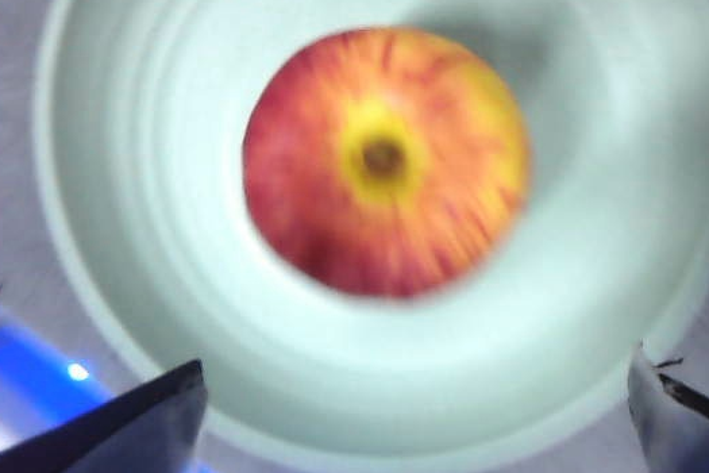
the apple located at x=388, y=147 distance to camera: 13 cm
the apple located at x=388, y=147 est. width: 6 cm
